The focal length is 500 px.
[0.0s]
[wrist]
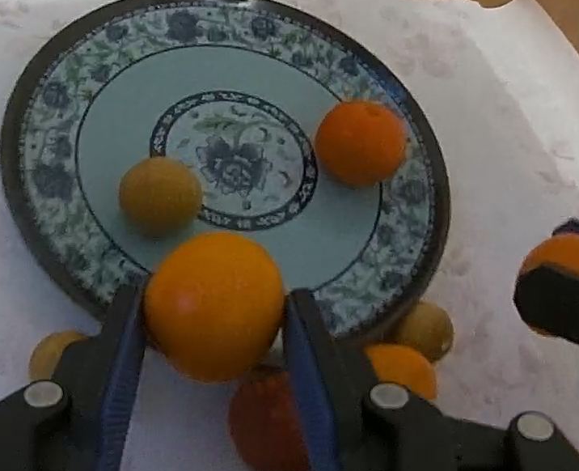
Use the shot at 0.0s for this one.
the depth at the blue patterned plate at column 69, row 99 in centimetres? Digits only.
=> 17.5
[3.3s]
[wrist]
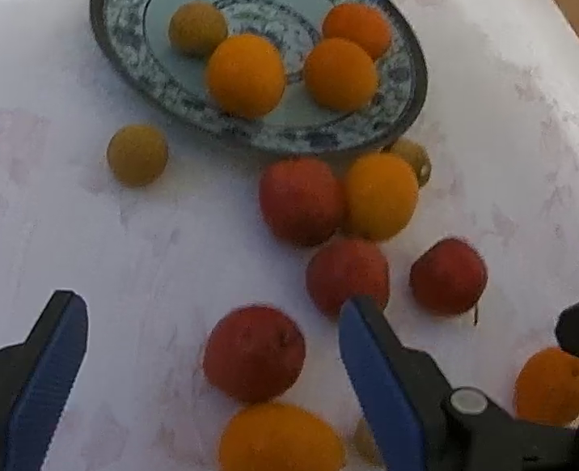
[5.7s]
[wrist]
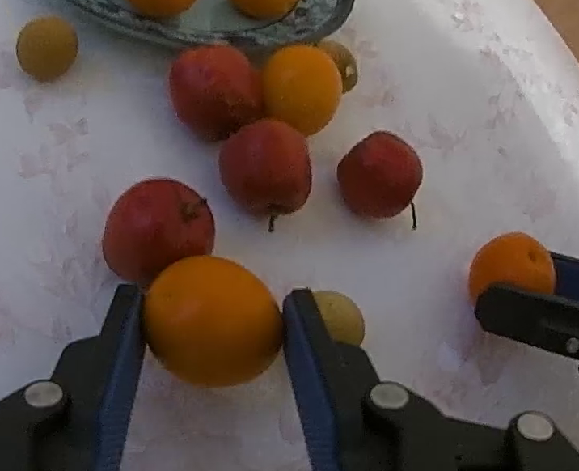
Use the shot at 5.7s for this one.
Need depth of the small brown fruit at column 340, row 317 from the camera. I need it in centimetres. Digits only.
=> 14.4
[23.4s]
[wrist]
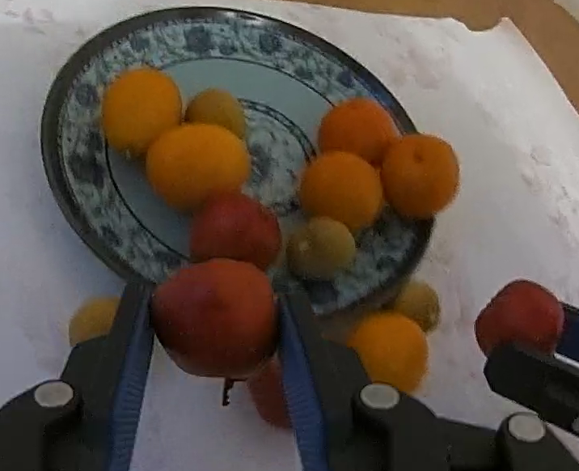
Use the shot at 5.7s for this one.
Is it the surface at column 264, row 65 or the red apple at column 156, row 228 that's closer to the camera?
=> red apple at column 156, row 228
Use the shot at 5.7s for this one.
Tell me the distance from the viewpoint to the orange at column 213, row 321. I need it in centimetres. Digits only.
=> 10.6
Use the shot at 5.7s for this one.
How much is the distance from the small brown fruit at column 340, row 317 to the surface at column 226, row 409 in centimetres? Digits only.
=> 4.3
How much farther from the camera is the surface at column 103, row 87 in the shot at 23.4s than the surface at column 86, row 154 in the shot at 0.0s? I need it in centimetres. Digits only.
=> 3.4
